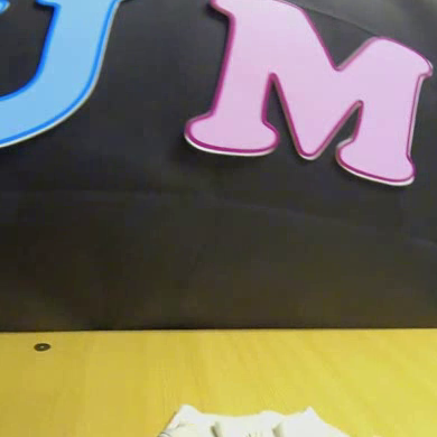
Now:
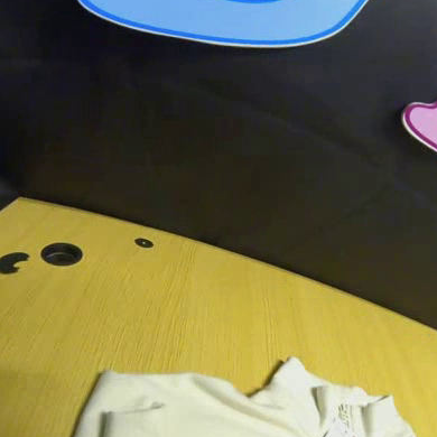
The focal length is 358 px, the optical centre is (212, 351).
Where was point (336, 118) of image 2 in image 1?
[132, 171]
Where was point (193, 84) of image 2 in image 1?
[7, 194]
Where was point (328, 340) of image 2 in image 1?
[235, 377]
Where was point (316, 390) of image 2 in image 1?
[214, 427]
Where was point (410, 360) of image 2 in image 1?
[339, 367]
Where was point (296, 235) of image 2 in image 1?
[166, 293]
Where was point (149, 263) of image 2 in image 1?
[47, 363]
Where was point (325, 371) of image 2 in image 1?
[231, 407]
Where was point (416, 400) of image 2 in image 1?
[351, 402]
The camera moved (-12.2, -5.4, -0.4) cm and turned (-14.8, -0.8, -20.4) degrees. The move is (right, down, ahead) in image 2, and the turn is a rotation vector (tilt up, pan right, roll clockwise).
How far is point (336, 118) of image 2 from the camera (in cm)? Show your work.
In image 1: (132, 171)
Lens distortion: too large to triangulate
Estimated depth ≈ 30.0 cm
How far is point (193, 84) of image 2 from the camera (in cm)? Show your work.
In image 1: (7, 194)
Lens distortion: too large to triangulate
Estimated depth ≈ 28.0 cm
